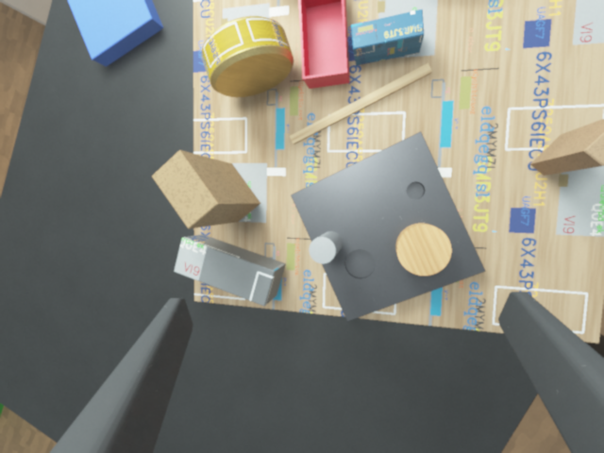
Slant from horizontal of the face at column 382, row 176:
0°
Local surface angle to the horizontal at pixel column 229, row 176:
90°
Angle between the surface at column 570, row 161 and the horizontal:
90°
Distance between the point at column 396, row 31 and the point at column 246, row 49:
134 millimeters
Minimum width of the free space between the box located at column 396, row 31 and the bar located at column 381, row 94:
14 millimeters
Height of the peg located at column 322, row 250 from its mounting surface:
57 millimeters
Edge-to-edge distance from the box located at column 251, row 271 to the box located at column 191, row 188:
28 millimeters
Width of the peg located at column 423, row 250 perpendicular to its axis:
48 millimeters
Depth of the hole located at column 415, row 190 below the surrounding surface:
10 millimeters
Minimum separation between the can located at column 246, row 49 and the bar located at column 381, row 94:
55 millimeters
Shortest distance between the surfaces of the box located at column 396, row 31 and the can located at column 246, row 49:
57 millimeters
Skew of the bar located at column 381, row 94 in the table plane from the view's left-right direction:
24°
